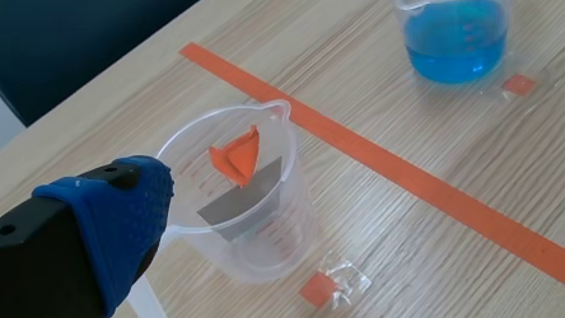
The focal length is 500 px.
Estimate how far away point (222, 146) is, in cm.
32.3
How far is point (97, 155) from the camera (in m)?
0.465
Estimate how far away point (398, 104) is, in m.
0.400
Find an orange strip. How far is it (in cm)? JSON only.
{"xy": [526, 243], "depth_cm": 29.9}
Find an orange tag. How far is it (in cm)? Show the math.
Pixel: (234, 160)
Opposite edges: (219, 170), (258, 151)
Span in pixels = √((258 − 219)² + (170 − 151)²) = 43 px
Physical span ≈ 2.7 cm
Depth = focal length × physical span / span in pixels = 500 × 2.7 / 43 = 31.4 cm
